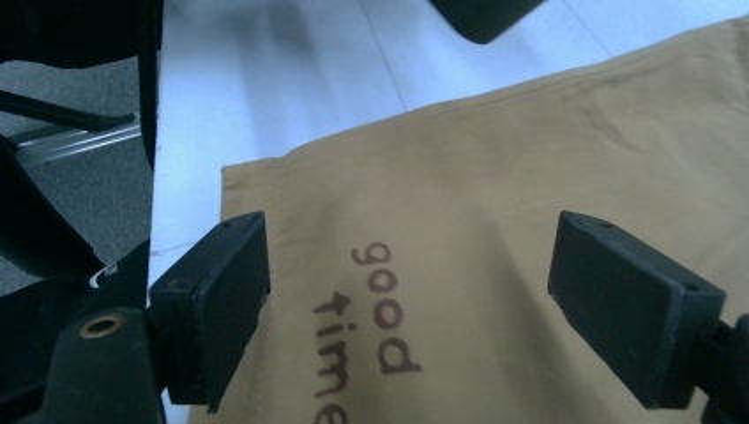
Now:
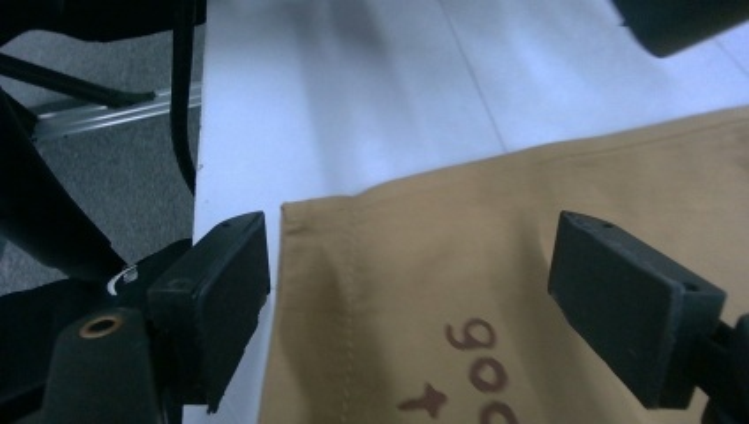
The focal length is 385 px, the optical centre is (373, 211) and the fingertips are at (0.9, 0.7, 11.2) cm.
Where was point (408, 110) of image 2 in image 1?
[328, 88]
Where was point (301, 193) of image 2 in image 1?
[238, 159]
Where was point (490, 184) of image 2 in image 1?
[388, 138]
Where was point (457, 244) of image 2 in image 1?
[362, 187]
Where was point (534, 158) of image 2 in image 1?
[425, 114]
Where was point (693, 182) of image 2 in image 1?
[546, 127]
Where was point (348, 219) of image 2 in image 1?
[275, 175]
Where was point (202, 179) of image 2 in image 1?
[160, 158]
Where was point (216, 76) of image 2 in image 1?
[171, 76]
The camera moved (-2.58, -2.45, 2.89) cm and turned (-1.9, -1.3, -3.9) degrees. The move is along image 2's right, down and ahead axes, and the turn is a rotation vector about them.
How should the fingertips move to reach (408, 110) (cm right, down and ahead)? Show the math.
Same point in image 1: (328, 88)
Lens distortion: small
Corrected for the turn = (328, 88) rotated by (1.9, 1.3, 3.9) degrees = (345, 72)
Parallax in x = 345 − 408 = -63 px
Pixels from centre = 345 − 373 = -28 px
Depth = (focal length × move right − pixels from centre × move ahead) / parallax = (385 × (-2.58) − (-28) × 2.89) / (-63) = (-993.3 − (-80.92)) / (-63) = -912.38 / (-63) = 14.5 cm
Right of the camera = (x − centre x) × depth / focal length = (408 − 373) × 14.5 / 385 = 1.3 cm
Down from the camera = (y − centre y) × depth / focal length = (110 − 211) × 14.5 / 385 = -3.8 cm
Offset = (right, down, depth) − fingertips = (1.3, -3.8, 14.5) − (0.9, 0.7, 11.2) = (0.4, -4.5, 3.3) cm
Is that point where the fingertips would close? no
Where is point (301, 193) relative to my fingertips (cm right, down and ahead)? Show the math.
Same point in image 1: (238, 159)
Lens distortion: small
Corrected for the turn = (238, 159) rotated by (1.9, 1.3, 3.9) degrees = (251, 138)
Parallax in y = 138 − 193 = -55 px
Pixels from centre = 138 − 211 = -73 px
Depth = (focal length × move down − pixels from centre × move ahead) / parallax = (385 × (-2.45) − (-73) × 2.89) / (-55) = (-943.25 − (-210.97)) / (-55) = -732.28 / (-55) = 13.3 cm
Right of the camera = (x − centre x) × depth / focal length = (301 − 373) × 13.3 / 385 = -2.5 cm
Down from the camera = (y − centre y) × depth / focal length = (193 − 211) × 13.3 / 385 = -0.6 cm
Offset = (right, down, depth) − fingertips = (-2.5, -0.6, 13.3) − (0.9, 0.7, 11.2) = (-3.4, -1.3, 2.1) cm
Is that point where the fingertips would close? no
